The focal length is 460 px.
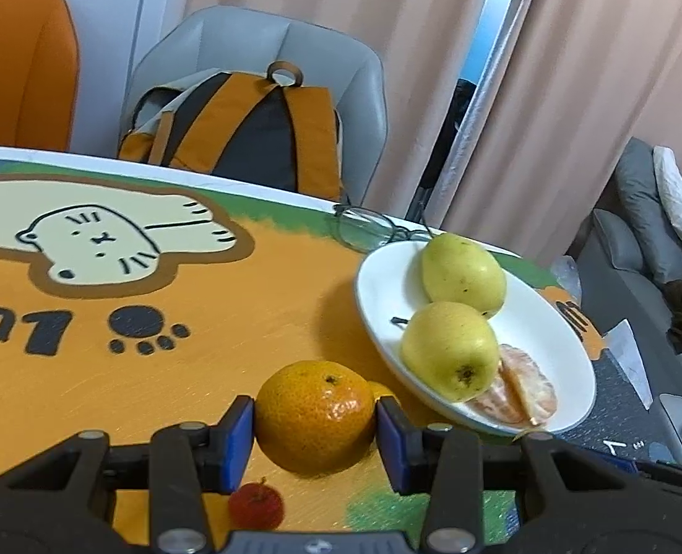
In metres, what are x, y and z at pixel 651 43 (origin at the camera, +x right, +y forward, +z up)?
(1.310, 1.416, 0.990)

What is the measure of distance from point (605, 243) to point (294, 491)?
6.568 feet

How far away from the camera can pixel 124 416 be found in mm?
218

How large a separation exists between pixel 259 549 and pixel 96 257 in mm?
313

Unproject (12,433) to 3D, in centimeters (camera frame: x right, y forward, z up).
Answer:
(-16.8, 18.1, -7.9)

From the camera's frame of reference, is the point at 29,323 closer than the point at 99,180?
Yes

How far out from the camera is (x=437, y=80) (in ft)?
4.85

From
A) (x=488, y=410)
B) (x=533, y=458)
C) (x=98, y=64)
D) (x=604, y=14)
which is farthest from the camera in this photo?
(x=604, y=14)

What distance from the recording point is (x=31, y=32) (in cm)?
69.3

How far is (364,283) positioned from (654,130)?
2.17 m

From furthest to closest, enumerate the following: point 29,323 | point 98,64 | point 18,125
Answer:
point 98,64
point 18,125
point 29,323

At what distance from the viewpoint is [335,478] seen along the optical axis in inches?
9.14

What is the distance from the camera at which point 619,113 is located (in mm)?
1616

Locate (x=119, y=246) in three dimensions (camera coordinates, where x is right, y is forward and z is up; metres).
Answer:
(-0.173, 0.331, 0.025)

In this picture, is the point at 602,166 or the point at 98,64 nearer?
the point at 98,64

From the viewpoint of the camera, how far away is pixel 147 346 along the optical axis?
0.26 m

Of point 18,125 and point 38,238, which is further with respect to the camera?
point 18,125

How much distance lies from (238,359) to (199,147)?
1.517 feet

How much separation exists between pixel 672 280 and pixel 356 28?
1614 mm

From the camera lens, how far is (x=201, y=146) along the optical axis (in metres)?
0.65

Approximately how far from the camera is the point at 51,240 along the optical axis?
0.31 m

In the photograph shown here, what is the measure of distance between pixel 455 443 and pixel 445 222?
5.785 feet

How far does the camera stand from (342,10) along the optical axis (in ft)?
4.26
